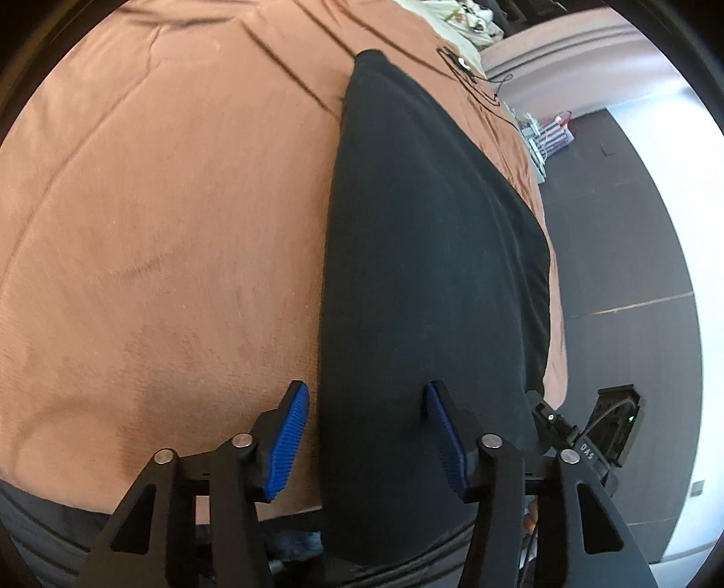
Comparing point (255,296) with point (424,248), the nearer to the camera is point (255,296).
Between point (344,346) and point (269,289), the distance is 4 centimeters.
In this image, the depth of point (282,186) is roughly 13 centimeters.
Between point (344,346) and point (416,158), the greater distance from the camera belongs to point (416,158).
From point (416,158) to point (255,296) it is 14 centimeters.
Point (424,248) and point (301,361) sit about 9 centimeters from each other.
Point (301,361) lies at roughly 13 centimeters from the camera.
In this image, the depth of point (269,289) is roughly 12 centimeters.
